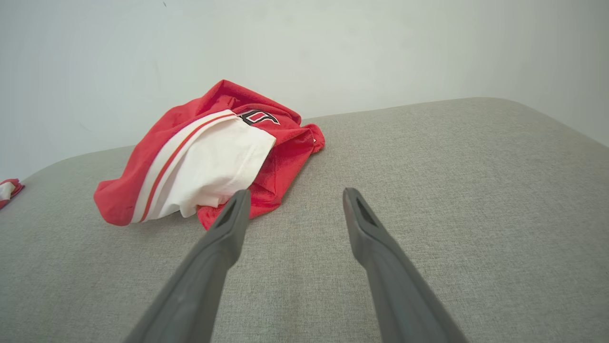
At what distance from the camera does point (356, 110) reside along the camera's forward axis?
598mm

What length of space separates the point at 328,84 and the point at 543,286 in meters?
0.537

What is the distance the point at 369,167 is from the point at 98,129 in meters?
0.820

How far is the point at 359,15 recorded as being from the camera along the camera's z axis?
1.586 ft

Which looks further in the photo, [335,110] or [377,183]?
[335,110]

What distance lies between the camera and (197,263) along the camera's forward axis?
2.75 inches

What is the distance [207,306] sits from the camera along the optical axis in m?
0.065

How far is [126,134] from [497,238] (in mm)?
874

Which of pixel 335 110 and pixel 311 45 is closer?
pixel 311 45

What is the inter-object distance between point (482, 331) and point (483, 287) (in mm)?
30

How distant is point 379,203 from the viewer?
0.229 meters

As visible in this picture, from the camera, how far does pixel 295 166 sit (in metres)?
0.272

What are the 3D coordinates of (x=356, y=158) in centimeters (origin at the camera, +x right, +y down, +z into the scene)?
(6.4, -3.9, 29.4)

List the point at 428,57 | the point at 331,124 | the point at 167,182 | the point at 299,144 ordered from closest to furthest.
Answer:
the point at 167,182, the point at 299,144, the point at 331,124, the point at 428,57

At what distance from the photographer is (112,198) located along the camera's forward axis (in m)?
0.208

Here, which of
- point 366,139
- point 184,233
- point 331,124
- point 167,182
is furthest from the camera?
point 331,124

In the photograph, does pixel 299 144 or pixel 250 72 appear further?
pixel 250 72

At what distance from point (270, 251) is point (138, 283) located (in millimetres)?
123

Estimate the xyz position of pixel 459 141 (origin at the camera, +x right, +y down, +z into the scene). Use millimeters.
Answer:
(197, -61, 294)

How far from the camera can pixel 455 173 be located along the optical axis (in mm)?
248

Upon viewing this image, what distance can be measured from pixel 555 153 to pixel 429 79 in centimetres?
36.2

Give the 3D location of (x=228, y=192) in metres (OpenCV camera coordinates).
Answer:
(-0.073, 0.002, 0.221)

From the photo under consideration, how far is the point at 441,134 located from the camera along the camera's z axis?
316mm
